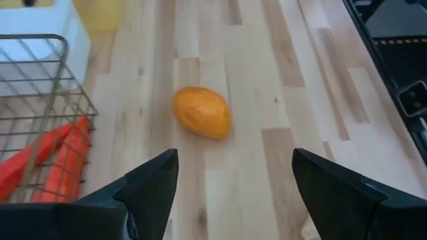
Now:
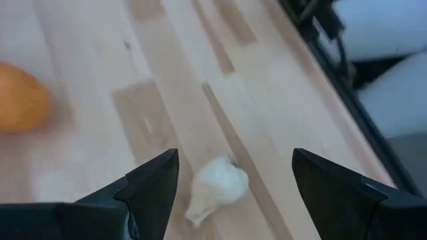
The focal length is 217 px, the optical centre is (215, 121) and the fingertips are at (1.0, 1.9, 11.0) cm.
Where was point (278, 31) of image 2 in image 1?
[387, 119]
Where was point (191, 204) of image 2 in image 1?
[305, 223]
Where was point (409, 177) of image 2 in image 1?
out of view
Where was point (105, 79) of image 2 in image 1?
[258, 119]
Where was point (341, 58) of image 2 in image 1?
out of view
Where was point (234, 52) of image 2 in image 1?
[351, 126]
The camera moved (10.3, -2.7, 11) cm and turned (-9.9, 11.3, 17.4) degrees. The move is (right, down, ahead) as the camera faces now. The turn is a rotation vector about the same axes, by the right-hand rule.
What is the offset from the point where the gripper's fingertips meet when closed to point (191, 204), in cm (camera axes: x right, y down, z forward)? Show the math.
In image 1: (305, 223)
Lens distortion: small
Corrected for the turn = (305, 223) rotated by (9.9, -11.3, -17.4) degrees = (273, 154)
Parallax in x = 273 − 191 = 82 px
Pixels from centre = 273 − 215 = 58 px
Depth = (focal length × move right − pixels from centre × move ahead) ÷ parallax = (217 × 10.3 − 58 × 11) ÷ 82 = (2235.1 − 638) ÷ 82 = 1597.1 ÷ 82 = 19.5 cm
Right of the camera = (x − centre x) × depth ÷ focal length = (191 − 215) × 19.5 ÷ 217 = -2.2 cm
Down from the camera = (y − centre y) × depth ÷ focal length = (204 − 121) × 19.5 ÷ 217 = 7.5 cm
Offset = (right, down, depth) − fingertips = (-2.2, 7.5, 19.5) − (1.0, 1.9, 11.0) = (-3.2, 5.6, 8.5) cm
Would the fingertips close on that exact spot? no
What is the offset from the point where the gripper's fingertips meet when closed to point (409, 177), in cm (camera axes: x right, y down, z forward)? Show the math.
In image 1: out of view, so can't triangulate
Depth by eye ≈ 22.1 cm
Right of the camera ≈ 20.1 cm
Down from the camera ≈ 5.7 cm
Offset = (right, down, depth) − fingertips = (20.1, 5.7, 22.1) − (1.0, 1.9, 11.0) = (19.1, 3.8, 11.1) cm
Would the fingertips close on that exact spot? no
